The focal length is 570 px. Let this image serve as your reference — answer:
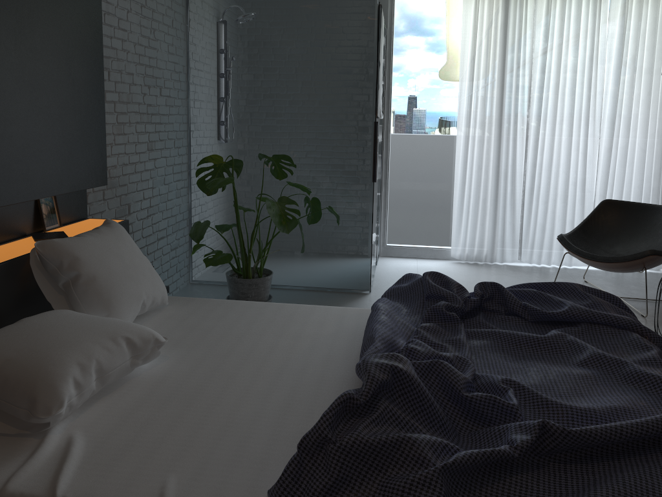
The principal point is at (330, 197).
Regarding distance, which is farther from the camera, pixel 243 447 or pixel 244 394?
pixel 244 394

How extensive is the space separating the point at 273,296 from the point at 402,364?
2.79 m

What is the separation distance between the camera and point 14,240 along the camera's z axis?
228 cm

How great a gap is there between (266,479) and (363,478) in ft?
0.81

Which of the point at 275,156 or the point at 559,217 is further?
the point at 559,217

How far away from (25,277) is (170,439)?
0.94 meters

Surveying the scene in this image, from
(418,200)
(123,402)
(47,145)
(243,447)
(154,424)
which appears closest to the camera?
(243,447)

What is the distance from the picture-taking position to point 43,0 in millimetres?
2261

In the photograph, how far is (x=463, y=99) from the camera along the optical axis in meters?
5.09

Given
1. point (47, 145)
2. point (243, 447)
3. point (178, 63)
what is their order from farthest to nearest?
point (178, 63), point (47, 145), point (243, 447)

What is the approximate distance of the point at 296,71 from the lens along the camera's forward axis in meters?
4.12

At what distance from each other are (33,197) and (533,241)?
419 centimetres

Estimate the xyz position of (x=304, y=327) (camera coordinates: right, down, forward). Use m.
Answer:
(-0.11, 0.53, 2.31)

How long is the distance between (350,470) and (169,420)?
0.60 metres

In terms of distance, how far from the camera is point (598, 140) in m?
4.97

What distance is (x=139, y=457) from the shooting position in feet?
4.61

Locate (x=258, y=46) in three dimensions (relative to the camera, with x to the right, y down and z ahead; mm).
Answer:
(-522, -1090, 4136)

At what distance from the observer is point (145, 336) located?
1.86 meters

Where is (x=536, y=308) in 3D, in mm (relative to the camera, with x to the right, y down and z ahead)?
(747, 402, 2073)

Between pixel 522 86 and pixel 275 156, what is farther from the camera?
pixel 522 86

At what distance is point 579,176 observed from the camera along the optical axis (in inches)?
199

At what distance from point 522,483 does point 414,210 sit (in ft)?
13.7

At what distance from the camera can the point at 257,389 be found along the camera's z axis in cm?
178
